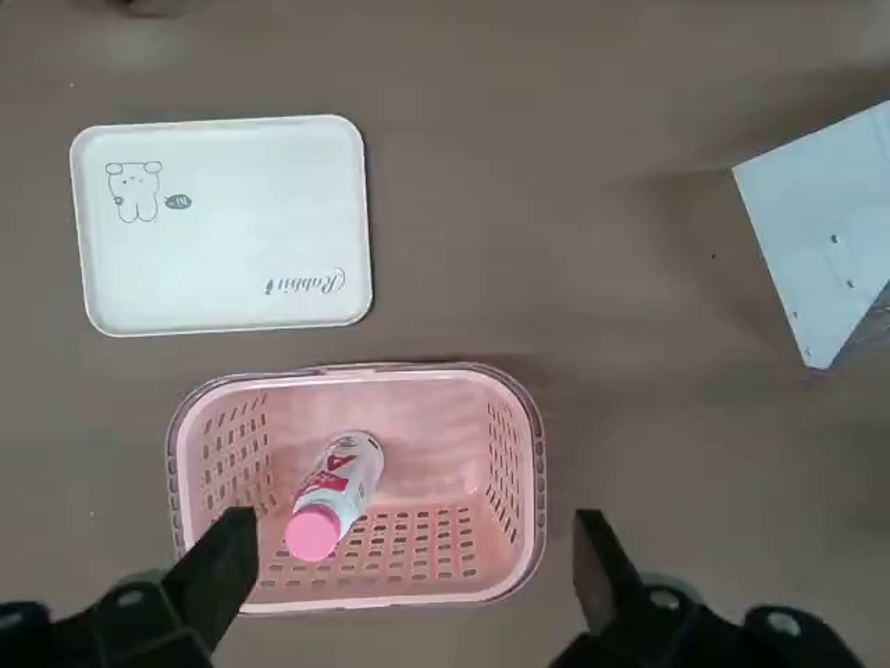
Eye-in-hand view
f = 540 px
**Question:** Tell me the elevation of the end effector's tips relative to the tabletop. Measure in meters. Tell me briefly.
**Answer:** To bring its tips level with the tabletop, the hand must descend 0.438 metres.

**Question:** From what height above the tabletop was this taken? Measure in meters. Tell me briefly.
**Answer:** The lens's height over the tabletop is 0.590 metres.

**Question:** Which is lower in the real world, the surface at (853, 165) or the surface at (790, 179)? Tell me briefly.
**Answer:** Of the surface at (853, 165) and the surface at (790, 179), the surface at (790, 179) is lower.

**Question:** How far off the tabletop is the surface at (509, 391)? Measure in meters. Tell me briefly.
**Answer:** The surface at (509, 391) is 0.172 metres above the tabletop.

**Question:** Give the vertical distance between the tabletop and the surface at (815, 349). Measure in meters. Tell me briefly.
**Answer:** Relative to the tabletop, the height of the surface at (815, 349) is 0.025 metres.

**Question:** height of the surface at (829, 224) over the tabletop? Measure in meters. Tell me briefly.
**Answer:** Measured up from the tabletop, the surface at (829, 224) is at 0.109 metres.

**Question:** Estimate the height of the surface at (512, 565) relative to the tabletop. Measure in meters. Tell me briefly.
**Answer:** Relative to the tabletop, the height of the surface at (512, 565) is 0.163 metres.

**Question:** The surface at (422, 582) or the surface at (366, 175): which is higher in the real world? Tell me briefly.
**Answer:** The one that's higher is the surface at (422, 582).

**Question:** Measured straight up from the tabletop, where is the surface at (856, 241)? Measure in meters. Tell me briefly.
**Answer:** Relative to the tabletop, the height of the surface at (856, 241) is 0.133 metres.

